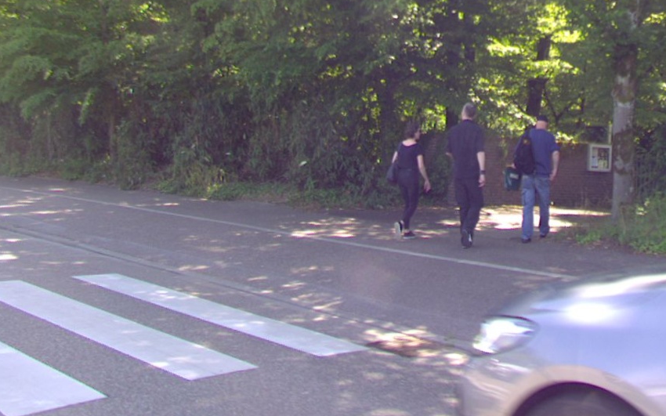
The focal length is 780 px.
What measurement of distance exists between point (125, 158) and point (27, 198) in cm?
323

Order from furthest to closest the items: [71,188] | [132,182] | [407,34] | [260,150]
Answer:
[71,188] → [132,182] → [260,150] → [407,34]

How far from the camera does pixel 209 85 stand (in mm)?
19341

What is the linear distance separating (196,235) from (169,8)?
29.6 ft

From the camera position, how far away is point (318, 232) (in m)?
12.1

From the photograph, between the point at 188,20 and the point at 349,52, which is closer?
the point at 349,52

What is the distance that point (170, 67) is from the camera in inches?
769

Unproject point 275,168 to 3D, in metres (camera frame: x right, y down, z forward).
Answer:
(-1.28, -0.93, 18.48)

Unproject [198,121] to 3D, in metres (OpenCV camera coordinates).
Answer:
(-3.09, -2.02, 18.91)

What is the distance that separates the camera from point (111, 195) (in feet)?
62.7

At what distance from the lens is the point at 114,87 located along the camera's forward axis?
20312 mm

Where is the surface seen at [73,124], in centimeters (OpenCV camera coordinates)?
(-732, -241, 2361)

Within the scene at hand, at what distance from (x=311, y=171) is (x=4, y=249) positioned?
20.9 ft

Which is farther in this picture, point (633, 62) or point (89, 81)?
point (89, 81)

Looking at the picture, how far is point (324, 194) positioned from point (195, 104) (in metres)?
5.62

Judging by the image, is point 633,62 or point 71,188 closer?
point 633,62

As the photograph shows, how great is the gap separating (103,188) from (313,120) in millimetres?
6724

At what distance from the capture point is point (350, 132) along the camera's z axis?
16.2 meters

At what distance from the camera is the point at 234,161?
1937cm

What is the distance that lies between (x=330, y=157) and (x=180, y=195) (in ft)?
12.6

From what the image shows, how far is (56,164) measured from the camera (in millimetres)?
23713

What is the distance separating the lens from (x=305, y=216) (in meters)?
14.5

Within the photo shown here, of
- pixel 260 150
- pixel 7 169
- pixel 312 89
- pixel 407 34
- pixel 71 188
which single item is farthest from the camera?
pixel 7 169
